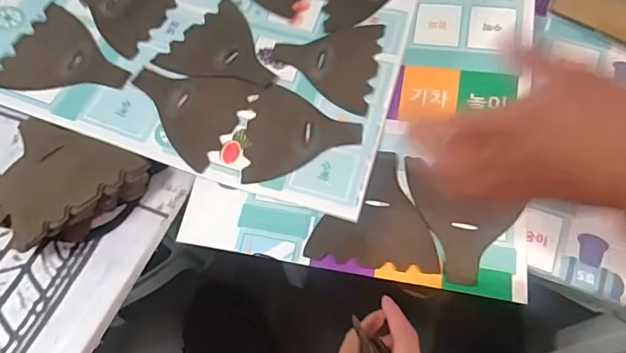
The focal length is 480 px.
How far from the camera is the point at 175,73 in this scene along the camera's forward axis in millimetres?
625

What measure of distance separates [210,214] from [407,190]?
235 mm

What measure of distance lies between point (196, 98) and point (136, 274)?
0.228m

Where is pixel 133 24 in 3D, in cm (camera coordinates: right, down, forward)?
(-24.6, -20.8, 65.4)

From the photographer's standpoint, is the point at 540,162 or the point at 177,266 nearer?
the point at 540,162

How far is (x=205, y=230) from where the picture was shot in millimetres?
557

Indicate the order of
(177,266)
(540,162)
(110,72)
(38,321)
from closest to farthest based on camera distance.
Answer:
(540,162) < (38,321) < (110,72) < (177,266)

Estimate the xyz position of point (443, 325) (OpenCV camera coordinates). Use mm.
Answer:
(274, 311, 1000)

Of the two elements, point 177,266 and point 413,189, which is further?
point 177,266

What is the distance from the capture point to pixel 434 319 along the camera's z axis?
1.017m

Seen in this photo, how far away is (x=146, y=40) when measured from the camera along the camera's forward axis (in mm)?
644

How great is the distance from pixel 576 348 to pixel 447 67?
20.43 inches

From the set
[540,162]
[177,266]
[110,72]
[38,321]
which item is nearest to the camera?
[540,162]

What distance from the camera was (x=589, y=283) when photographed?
1.677 feet

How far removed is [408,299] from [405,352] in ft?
2.255

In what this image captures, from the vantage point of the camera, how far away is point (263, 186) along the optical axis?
0.574m

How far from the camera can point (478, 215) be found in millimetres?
531

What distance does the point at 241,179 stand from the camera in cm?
57.6

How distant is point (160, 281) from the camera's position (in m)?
1.179

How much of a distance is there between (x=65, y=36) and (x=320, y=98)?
34.3 centimetres

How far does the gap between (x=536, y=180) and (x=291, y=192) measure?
319mm

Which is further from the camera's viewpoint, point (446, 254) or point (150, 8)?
point (150, 8)

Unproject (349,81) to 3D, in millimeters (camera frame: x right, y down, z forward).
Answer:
(49, -127, 637)
